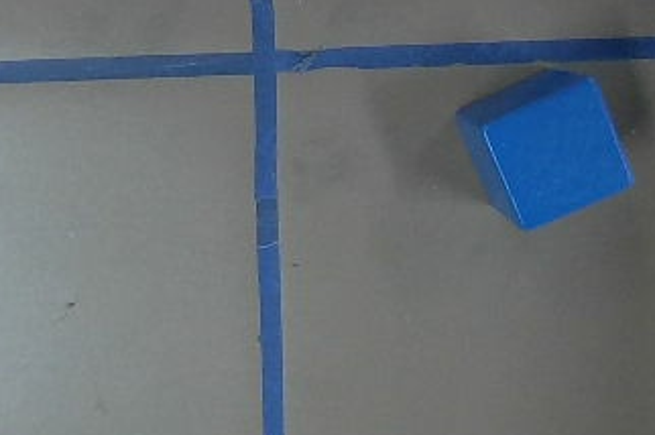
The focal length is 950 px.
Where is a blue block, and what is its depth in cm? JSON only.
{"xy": [544, 145], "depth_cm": 37.4}
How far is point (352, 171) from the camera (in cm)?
43.0
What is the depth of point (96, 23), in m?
0.41
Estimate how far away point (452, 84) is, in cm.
42.2
